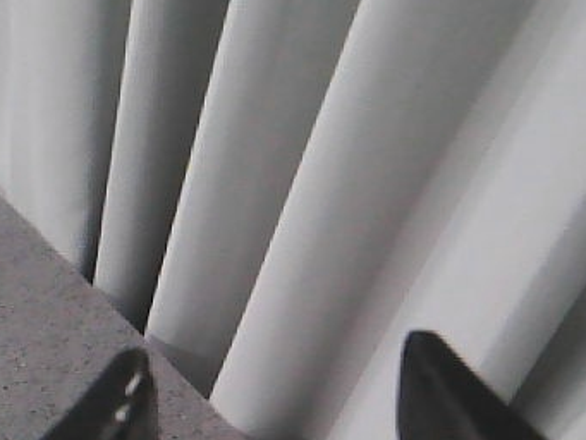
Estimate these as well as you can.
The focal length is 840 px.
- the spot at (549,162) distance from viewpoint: 0.40 metres.
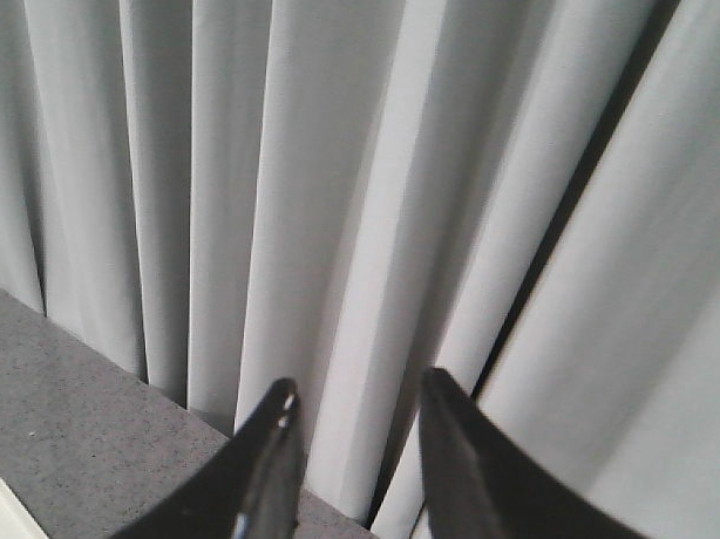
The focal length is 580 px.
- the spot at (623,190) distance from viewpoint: 0.34 metres.
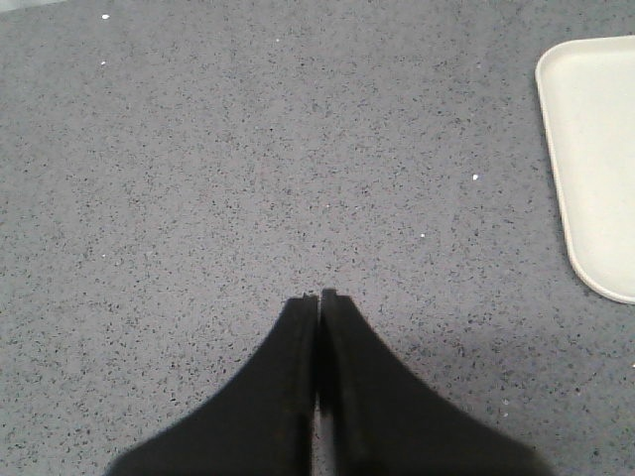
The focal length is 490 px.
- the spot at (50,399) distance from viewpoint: 0.34 metres.
